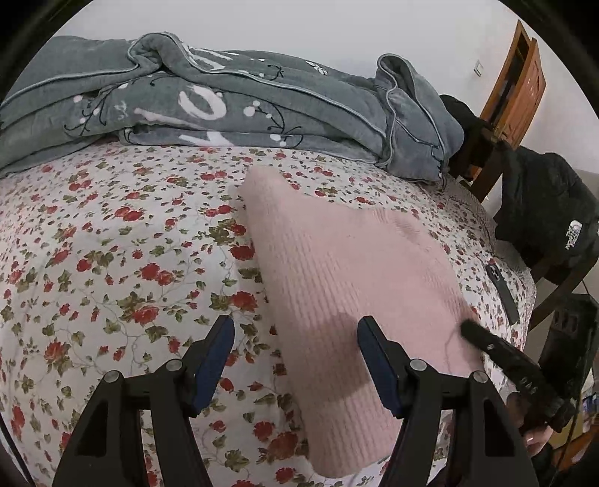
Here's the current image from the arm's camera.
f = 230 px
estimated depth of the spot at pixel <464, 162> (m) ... 0.63
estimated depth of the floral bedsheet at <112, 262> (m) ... 0.17
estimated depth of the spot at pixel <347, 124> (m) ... 0.44
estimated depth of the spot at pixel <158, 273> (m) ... 0.18
